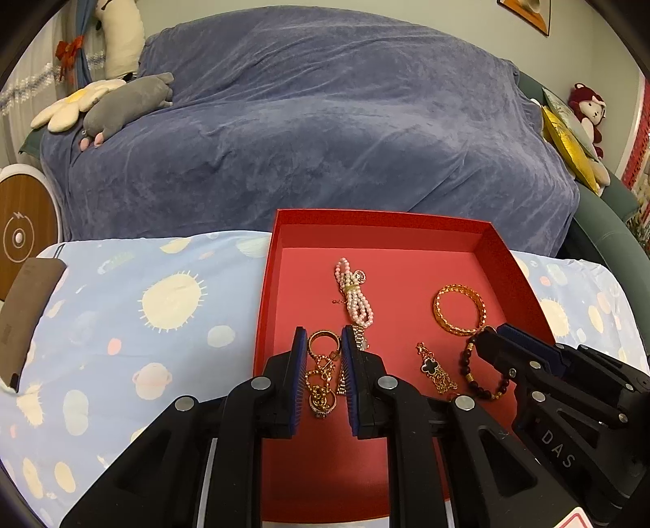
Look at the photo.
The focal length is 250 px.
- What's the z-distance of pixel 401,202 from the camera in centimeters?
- ~66 centimeters.
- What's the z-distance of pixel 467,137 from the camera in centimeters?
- ~66 centimeters.
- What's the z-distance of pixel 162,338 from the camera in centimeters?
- ~18 centimeters.
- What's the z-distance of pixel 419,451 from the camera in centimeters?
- ~5 centimeters.
